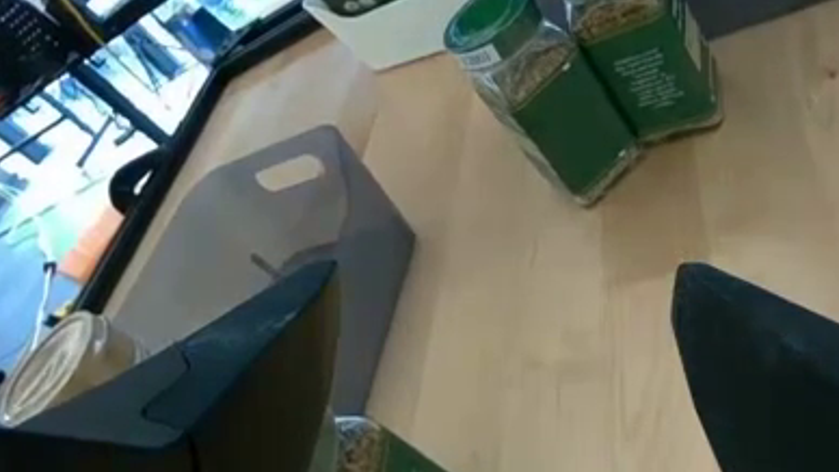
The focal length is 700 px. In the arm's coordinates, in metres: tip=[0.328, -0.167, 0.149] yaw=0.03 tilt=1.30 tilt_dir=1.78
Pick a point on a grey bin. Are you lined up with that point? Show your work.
Grey bin: at (290, 206)
Going straight down, the gripper lands: below the image
Error right in the image ~ -0.194 m
Error up in the image ~ 0.261 m
Image right, in the arm's axes = (cos(yaw), sin(yaw)) = (cos(0.03), sin(0.03)) = (1.000, 0.030)
Image up, in the arm's axes = (-sin(yaw), cos(yaw)) = (-0.030, 1.000)
Move = error right * image right + error up * image up = -0.194 * (1.000, 0.030) + 0.261 * (-0.030, 1.000) = (-0.202, 0.255) m
Target = tip + move = (0.328, -0.167) + (-0.202, 0.255) = (0.126, 0.088) m
Distance to move = sqrt((-0.202)**2 + 0.255**2) = 0.325 m
Lined up (within 0.02 m)? 0.325 >= 0.02, so no
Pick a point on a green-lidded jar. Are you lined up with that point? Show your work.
Green-lidded jar: at (537, 85)
Going straight down, the gripper lands: below the image
Error right in the image ~ -0.010 m
Error up in the image ~ 0.189 m
Image right, in the arm's axes = (cos(yaw), sin(yaw)) = (cos(0.03), sin(0.03)) = (1.000, 0.030)
Image up, in the arm's axes = (-sin(yaw), cos(yaw)) = (-0.030, 1.000)
Move = error right * image right + error up * image up = -0.010 * (1.000, 0.030) + 0.189 * (-0.030, 1.000) = (-0.016, 0.189) m
Target = tip + move = (0.328, -0.167) + (-0.016, 0.189) = (0.312, 0.022) m
Distance to move = sqrt((-0.016)**2 + 0.189**2) = 0.190 m
Lined up (within 0.02 m)? 0.190 >= 0.02, so no
